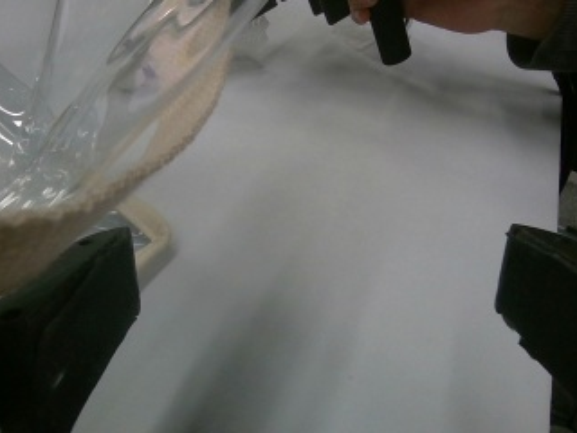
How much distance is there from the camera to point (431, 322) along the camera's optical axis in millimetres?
175

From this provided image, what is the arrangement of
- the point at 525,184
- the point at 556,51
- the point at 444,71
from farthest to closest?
the point at 444,71 > the point at 556,51 > the point at 525,184

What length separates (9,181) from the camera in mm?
181

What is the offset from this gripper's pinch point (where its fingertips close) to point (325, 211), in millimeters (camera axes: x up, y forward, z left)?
(10, 95, -13)

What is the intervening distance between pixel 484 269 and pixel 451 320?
0.136 ft

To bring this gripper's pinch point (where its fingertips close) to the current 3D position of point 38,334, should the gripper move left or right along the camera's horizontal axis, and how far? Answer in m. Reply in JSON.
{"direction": "left", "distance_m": 0.044}

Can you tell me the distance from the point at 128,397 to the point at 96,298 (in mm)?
78

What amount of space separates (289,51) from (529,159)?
0.201 metres

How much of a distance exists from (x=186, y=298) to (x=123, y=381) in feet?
0.126

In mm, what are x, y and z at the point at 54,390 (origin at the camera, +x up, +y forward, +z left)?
(-27, 60, 37)

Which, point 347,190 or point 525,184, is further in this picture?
point 525,184

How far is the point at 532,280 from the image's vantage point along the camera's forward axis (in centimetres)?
8.2

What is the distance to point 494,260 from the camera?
209 mm

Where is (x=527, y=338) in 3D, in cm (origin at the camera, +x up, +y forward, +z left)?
(-2.6, 8.4, -5.1)

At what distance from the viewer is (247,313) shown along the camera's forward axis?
16.1 centimetres

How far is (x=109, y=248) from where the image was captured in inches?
3.00

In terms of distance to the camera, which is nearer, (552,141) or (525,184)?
(525,184)

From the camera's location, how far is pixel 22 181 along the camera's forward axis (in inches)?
7.14

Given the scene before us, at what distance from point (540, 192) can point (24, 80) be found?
338 mm

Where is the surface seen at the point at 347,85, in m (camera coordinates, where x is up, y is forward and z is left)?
(0.101, 0.304, -0.045)

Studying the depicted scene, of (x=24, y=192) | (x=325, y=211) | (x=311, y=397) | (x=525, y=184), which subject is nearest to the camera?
(x=311, y=397)

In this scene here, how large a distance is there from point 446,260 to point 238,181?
116mm

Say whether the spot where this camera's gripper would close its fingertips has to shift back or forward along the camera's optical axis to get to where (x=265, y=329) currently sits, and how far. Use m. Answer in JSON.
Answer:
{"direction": "forward", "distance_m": 0.044}

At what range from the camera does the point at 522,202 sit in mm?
247

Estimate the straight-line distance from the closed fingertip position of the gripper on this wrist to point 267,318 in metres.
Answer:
0.061

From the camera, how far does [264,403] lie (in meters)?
0.138

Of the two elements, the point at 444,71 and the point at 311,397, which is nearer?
the point at 311,397
